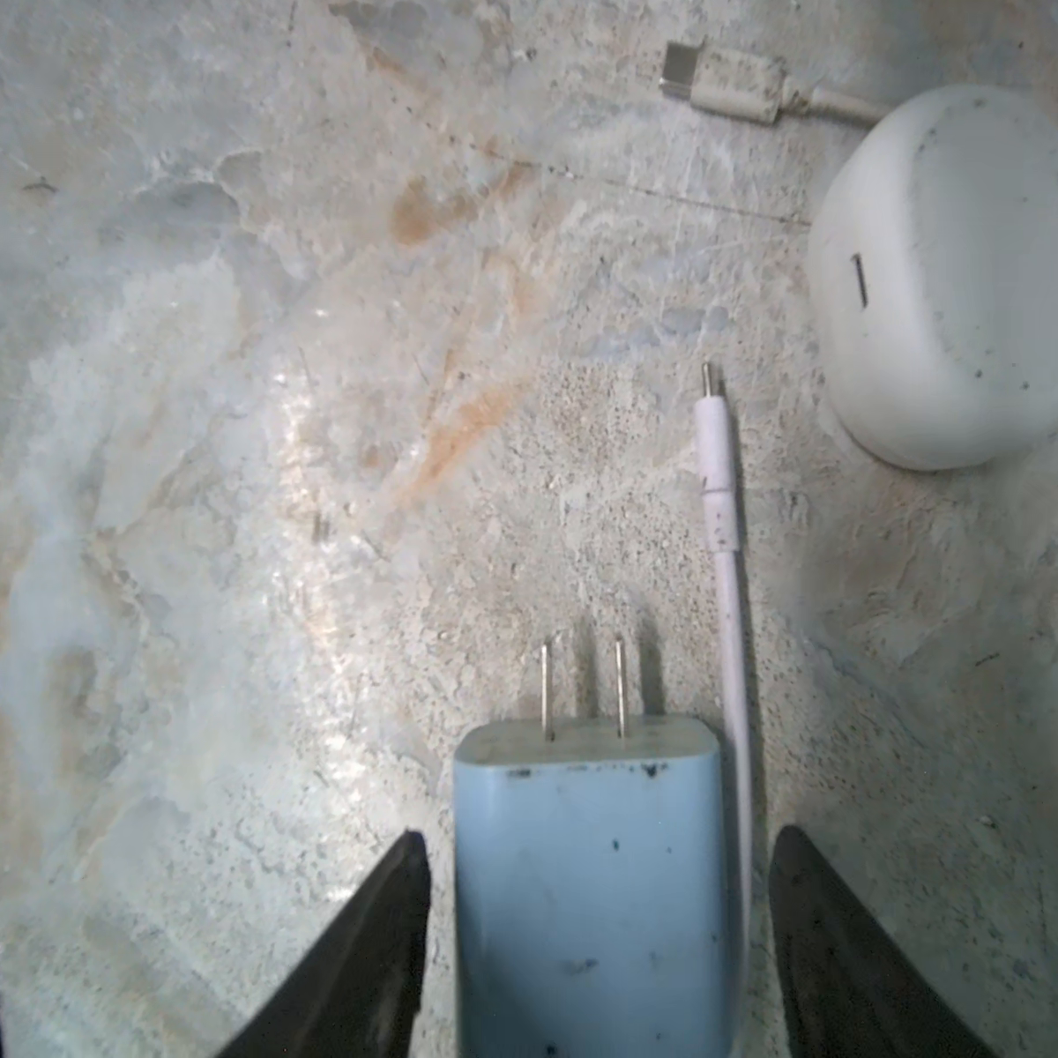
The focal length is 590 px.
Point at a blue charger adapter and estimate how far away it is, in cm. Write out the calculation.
Pixel: (585, 915)
Edge pixels: (455, 889), (733, 885)
Span in pixels = sqrt((733 - 455)**2 + (889 - 885)**2) = 278 px
Actual span ~ 4.3 cm
Distance from the camera = focal length * actual span / span in pixels = 590 * 4.3 / 278 = 9.1 cm
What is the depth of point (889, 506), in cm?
12.3
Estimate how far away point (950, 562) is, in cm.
12.3
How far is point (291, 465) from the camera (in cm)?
11.9
